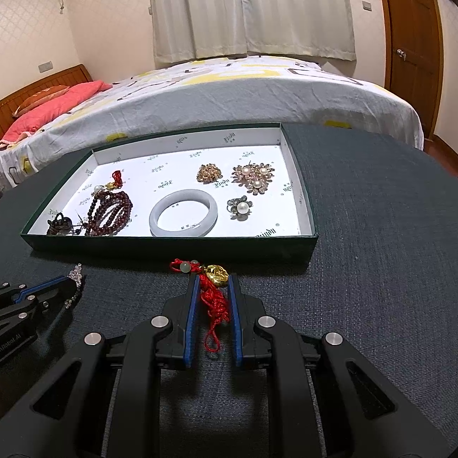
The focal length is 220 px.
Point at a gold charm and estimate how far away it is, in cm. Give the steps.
Pixel: (209, 172)
Opposite edges: (197, 175), (220, 171)
Span in the image = √((220 − 197)² + (175 − 171)²) = 23 px
Actual span ≈ 2.9 cm
Depth = focal length × actual span / span in the image = 220 × 2.9 / 23 = 27.7 cm
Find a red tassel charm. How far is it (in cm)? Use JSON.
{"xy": [213, 276], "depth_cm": 12.3}
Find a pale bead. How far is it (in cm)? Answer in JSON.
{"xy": [242, 207], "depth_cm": 19.7}
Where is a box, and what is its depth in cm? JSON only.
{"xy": [160, 164], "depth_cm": 30.5}
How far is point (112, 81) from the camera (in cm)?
164.3
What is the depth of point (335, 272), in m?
0.152
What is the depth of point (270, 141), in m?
0.292
